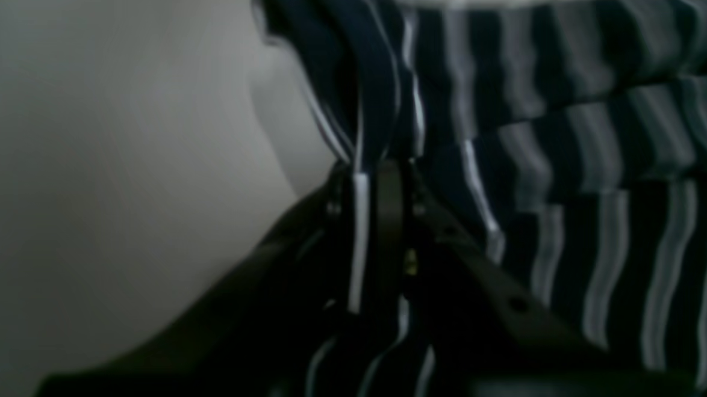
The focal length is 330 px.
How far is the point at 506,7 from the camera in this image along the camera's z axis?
0.142 m

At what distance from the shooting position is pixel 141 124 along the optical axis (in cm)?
18.1

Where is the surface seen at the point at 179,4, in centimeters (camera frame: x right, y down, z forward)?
(-8.9, -10.0, 17.1)

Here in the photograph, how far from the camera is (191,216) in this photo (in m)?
0.179

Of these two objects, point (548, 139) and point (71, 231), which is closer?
point (548, 139)

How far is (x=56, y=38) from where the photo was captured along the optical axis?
0.185m

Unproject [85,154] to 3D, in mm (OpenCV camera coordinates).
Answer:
(-148, -25, 188)

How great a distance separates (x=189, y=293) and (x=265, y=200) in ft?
0.223

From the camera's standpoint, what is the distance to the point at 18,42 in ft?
0.618

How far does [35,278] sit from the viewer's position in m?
0.200

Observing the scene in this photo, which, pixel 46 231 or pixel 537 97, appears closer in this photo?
pixel 537 97

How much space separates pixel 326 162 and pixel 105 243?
13.6 centimetres

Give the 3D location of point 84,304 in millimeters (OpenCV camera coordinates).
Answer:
(-155, 61, 196)

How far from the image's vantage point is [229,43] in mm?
168

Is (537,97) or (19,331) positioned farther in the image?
(19,331)

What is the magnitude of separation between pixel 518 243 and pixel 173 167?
177mm

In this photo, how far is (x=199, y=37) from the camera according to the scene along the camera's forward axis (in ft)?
0.560

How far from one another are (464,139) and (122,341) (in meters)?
0.216

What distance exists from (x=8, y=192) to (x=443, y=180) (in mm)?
247

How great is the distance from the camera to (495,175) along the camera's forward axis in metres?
0.140
